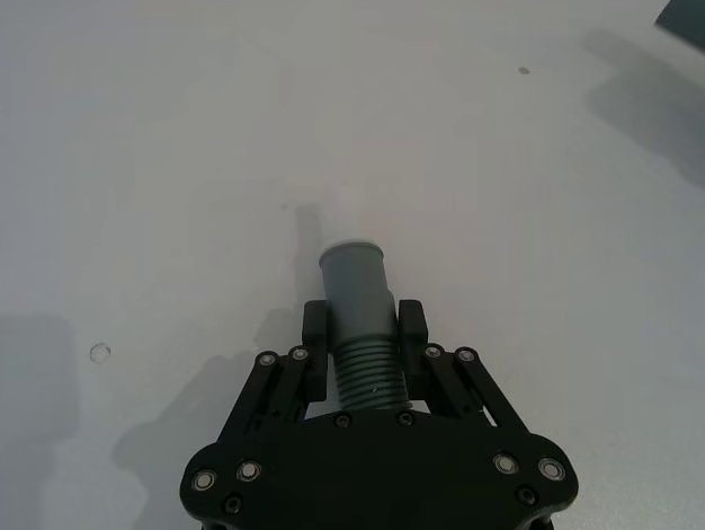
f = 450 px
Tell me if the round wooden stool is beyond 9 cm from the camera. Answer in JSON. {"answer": null}
Depth order question: does the corrugated pipe come after point 571,161 going away from the camera? Answer in JSON. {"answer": false}
